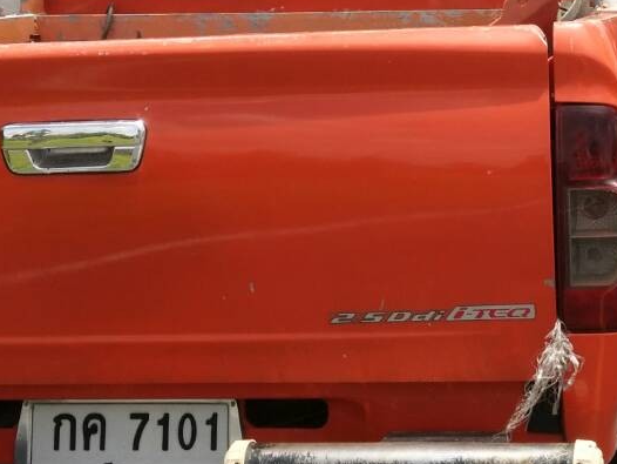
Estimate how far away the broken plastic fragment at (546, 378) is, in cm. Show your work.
Opposite edges: (560, 320), (506, 437)
True span ~ 24.1 cm
Apparent span = sqrt((560 - 506)**2 + (437 - 320)**2) = 129 px
Focal length ~ 1380 px
Depth = focal length * true span / apparent span = 1380 * 24.1 / 129 = 257.8 cm
